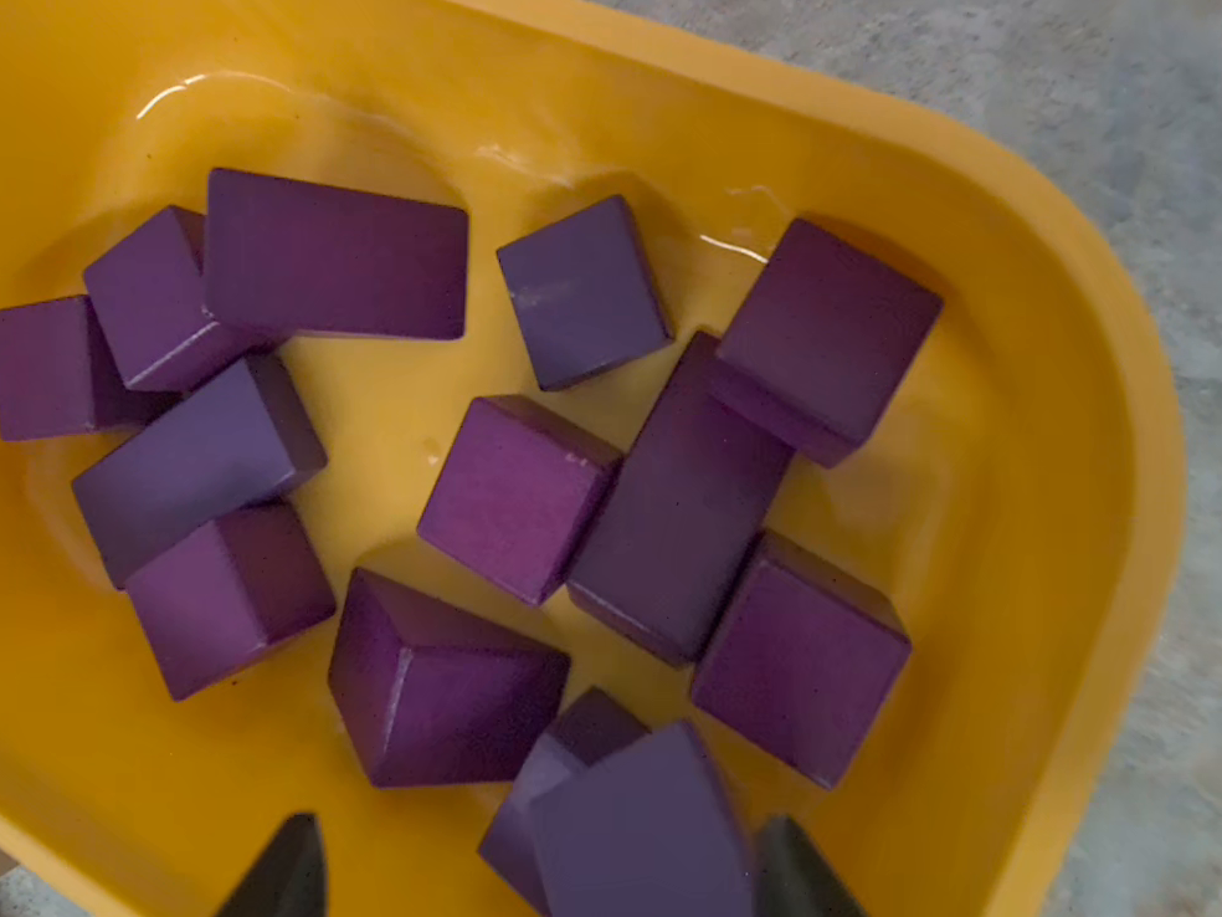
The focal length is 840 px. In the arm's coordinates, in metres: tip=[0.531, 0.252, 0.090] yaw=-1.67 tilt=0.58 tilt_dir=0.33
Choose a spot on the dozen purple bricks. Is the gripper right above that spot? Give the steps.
Dozen purple bricks: pixel (335, 251)
Where the gripper would land: (623, 751)
Offset right in the picture ≈ -0.060 m
Offset up in the picture ≈ 0.077 m
Picture right, in the arm's axes = (cos(yaw), sin(yaw)) = (cos(-1.67), sin(-1.67)) = (-0.099, -0.995)
Picture up, in the arm's axes = (-sin(yaw), cos(yaw)) = (0.995, -0.099)
Move = offset right × picture right + offset up × picture up = -0.060 × (-0.099, -0.995) + 0.077 × (0.995, -0.099) = (0.083, 0.052) m
Target = tip + move = (0.531, 0.252) + (0.083, 0.052) = (0.614, 0.304) m
Distance to move = √(0.083² + 0.052²) = 0.098 m
Lined up (within 0.02 m)? 0.098 ≥ 0.02, so no
